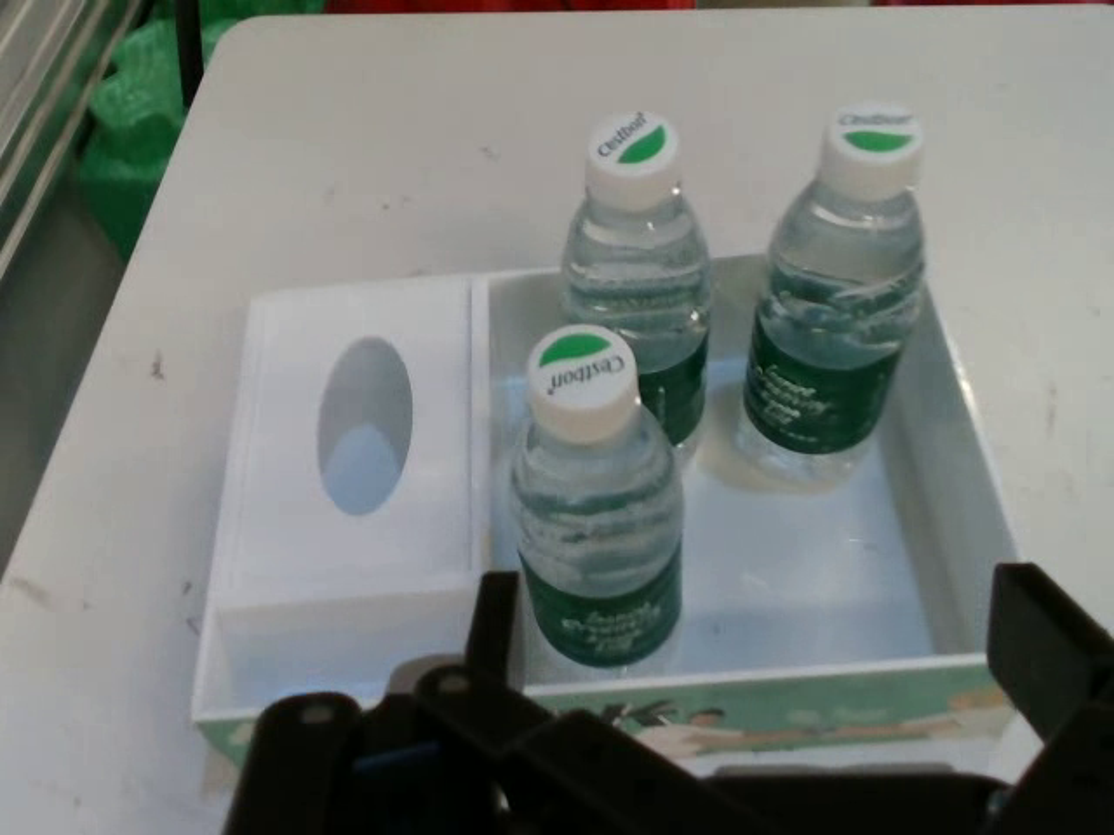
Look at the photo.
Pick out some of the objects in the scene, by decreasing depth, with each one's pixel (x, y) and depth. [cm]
- green plastic bag: [138, 110], 76.9 cm
- white storage box: [855, 611], 44.9 cm
- clear plastic water bottle: [838, 310], 38.3 cm
- clear plastic water bottle: [636, 260], 37.8 cm
- clear plastic water bottle: [596, 493], 32.0 cm

